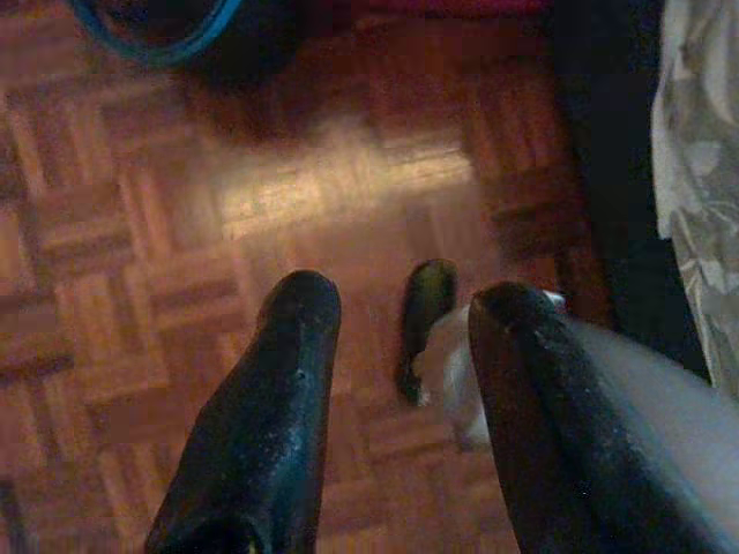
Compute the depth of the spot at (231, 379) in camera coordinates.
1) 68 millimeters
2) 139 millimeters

1

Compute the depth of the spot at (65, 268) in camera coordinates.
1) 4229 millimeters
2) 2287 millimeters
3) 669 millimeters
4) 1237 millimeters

3

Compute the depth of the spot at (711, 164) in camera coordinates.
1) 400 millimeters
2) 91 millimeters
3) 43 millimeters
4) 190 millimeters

1

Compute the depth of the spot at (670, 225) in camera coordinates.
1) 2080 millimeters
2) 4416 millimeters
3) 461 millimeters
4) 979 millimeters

3

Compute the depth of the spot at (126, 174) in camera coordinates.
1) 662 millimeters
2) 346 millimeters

1

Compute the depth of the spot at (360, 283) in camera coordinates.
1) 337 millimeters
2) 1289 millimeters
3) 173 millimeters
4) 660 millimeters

4

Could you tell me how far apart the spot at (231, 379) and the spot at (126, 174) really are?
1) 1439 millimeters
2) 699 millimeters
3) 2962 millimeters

2

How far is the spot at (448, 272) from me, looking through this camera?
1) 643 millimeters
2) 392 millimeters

1

